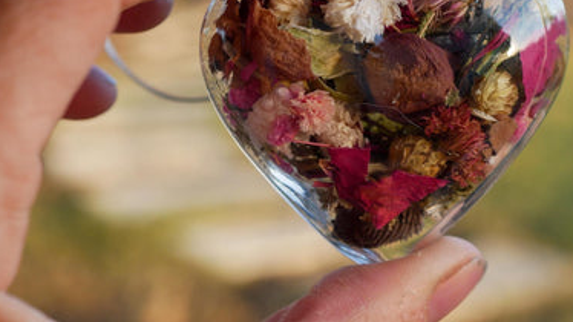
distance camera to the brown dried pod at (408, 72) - 24.7 cm
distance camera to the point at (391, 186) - 25.2 cm
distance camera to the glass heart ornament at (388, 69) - 24.7 cm
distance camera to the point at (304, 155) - 25.8 cm
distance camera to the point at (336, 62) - 24.8 cm
